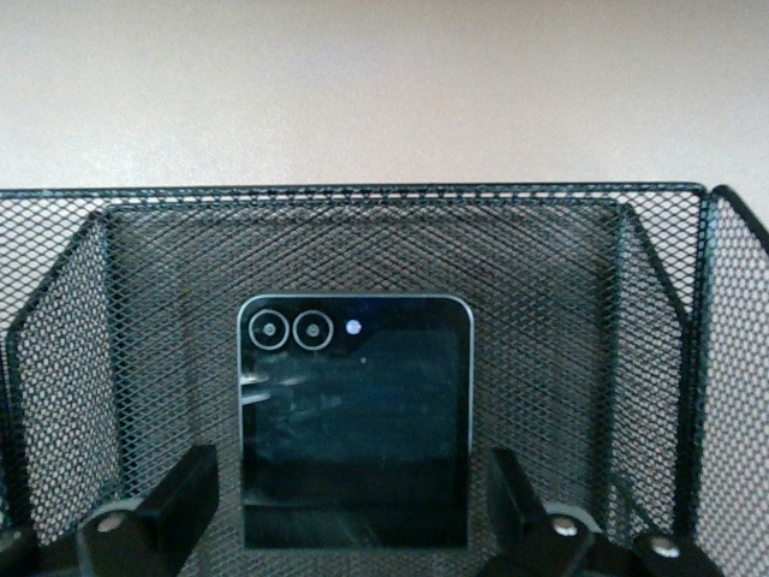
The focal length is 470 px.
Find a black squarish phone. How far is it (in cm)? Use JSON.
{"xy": [355, 420], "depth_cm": 14.4}
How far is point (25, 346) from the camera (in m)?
0.169
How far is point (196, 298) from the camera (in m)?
0.222
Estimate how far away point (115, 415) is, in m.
0.221
